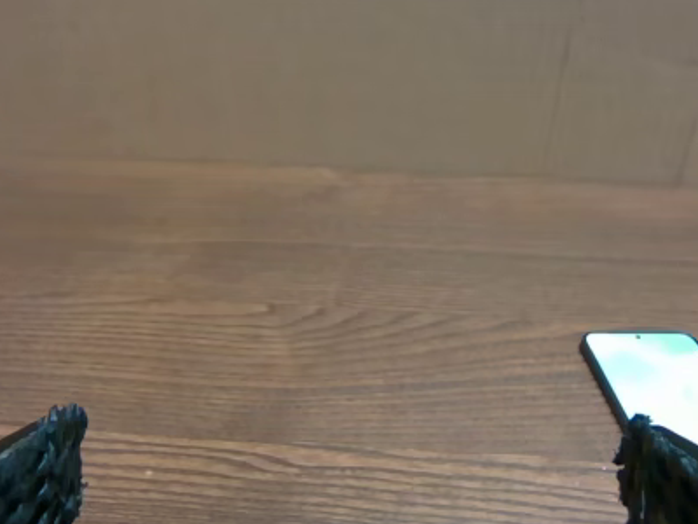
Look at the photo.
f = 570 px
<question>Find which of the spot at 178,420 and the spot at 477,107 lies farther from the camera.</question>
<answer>The spot at 477,107.</answer>
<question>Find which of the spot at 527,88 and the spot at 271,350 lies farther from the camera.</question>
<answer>The spot at 527,88.</answer>
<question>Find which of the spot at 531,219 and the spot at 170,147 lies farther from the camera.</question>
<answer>The spot at 170,147.</answer>
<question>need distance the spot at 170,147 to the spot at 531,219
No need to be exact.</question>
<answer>39 centimetres.</answer>
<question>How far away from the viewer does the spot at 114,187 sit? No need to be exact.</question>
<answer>57 centimetres.</answer>
